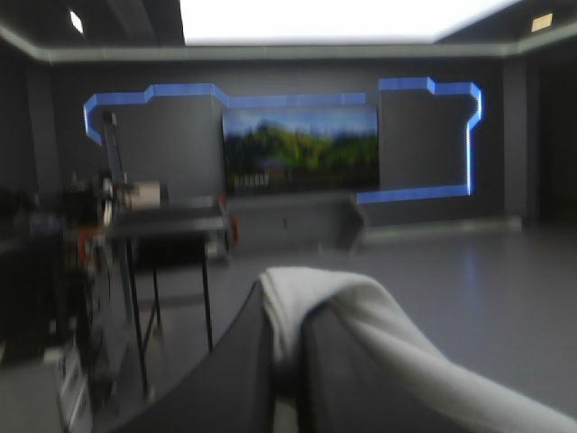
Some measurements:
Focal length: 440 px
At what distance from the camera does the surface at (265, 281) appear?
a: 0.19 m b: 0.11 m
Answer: b
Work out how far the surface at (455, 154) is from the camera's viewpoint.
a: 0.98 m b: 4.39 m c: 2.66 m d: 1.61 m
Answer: b
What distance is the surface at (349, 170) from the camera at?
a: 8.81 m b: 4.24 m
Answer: b
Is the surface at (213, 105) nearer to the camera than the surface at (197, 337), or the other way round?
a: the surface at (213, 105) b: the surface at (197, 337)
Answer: b
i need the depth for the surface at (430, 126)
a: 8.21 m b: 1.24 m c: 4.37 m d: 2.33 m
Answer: c
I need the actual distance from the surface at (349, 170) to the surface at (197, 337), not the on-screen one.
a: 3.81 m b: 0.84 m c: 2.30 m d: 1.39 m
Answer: c
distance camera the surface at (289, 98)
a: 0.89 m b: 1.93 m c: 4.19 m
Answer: c
